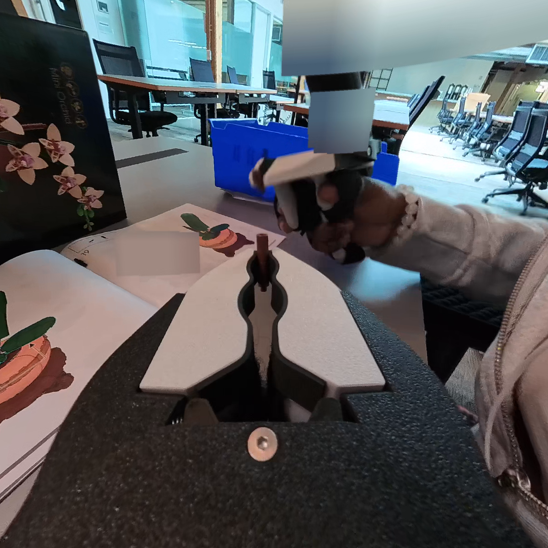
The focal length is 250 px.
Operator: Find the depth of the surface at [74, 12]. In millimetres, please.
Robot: Approximately 3429 mm
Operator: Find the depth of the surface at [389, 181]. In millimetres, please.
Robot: Approximately 349 mm
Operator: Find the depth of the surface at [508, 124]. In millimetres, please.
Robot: Approximately 4464 mm
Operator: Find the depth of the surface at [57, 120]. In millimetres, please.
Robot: Approximately 225 mm
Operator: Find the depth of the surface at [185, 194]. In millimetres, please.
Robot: Approximately 432 mm
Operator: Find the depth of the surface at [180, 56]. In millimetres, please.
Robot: Approximately 4345 mm
